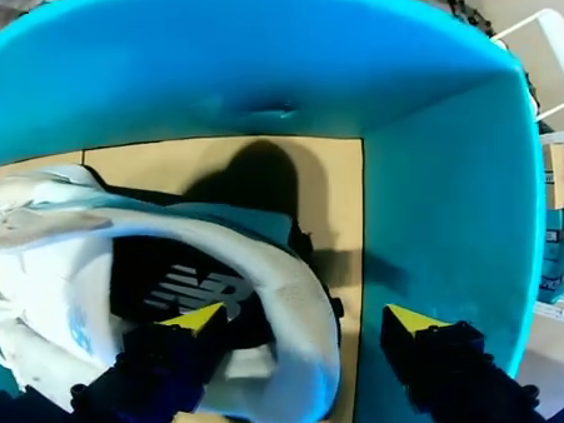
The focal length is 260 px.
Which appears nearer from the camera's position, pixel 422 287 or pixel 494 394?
pixel 494 394

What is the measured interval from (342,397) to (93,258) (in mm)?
226

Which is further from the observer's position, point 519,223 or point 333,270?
point 333,270

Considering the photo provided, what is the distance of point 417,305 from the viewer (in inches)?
4.93

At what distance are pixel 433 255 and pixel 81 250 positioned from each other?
0.493ft

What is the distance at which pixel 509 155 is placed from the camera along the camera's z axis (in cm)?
6.6

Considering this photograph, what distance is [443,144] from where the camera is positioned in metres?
0.102

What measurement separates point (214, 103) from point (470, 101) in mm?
112

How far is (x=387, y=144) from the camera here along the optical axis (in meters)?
0.152

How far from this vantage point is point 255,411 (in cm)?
7.6

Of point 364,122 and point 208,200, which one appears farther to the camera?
point 208,200

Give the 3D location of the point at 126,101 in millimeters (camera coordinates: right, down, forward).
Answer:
(-69, -47, 93)

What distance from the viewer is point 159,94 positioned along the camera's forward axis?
9.2cm

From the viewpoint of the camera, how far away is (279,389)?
67 mm

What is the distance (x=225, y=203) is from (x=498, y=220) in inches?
6.01

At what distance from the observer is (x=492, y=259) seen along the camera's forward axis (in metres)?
0.077

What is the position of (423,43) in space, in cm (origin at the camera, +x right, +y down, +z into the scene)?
(4.0, -5.0, 5.8)

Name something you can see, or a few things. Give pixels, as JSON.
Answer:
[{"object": "shoe", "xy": [33, 267]}]
